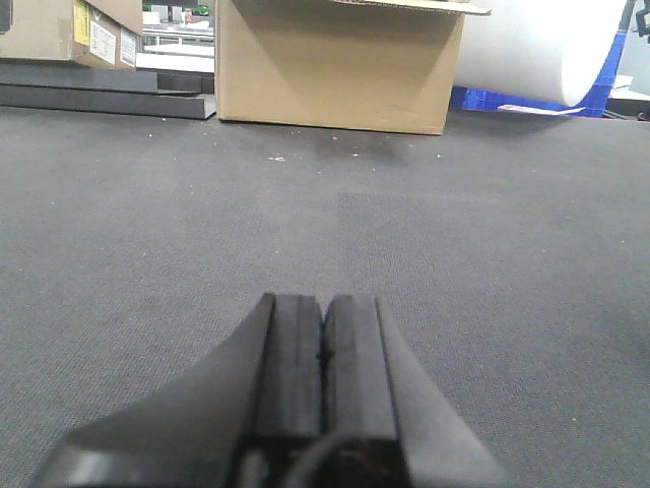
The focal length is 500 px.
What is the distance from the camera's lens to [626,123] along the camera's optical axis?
123.4cm

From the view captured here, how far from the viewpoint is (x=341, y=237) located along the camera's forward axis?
49.7 centimetres

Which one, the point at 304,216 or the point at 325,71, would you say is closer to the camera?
the point at 304,216

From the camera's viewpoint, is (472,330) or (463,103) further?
(463,103)

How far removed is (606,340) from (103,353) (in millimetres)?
344

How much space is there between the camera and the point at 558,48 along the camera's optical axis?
3.240 ft

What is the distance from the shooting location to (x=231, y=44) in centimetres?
87.2

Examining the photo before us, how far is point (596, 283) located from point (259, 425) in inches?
17.84

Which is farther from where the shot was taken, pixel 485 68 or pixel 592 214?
pixel 485 68

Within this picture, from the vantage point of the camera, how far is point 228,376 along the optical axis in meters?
0.08

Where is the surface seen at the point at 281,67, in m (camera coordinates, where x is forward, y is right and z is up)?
(0.895, -0.055, 0.274)

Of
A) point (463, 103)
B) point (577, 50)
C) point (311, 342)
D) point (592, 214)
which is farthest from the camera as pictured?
point (463, 103)

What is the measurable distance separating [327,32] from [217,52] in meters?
0.20

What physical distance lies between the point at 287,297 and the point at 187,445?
0.06 metres

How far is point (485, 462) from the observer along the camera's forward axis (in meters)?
0.07

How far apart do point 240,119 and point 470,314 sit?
2.117 feet

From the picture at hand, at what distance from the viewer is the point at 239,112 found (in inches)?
35.95

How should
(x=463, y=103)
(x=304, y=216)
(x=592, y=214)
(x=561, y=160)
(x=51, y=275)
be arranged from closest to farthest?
(x=51, y=275) < (x=304, y=216) < (x=592, y=214) < (x=561, y=160) < (x=463, y=103)

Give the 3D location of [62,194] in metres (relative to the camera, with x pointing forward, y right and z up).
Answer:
(0.549, -0.271, 0.029)

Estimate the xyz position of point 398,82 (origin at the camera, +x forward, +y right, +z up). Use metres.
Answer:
(0.928, 0.158, 0.256)

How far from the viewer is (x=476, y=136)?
97.6cm

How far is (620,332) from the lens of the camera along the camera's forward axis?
0.38 metres

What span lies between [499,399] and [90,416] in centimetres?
22.7
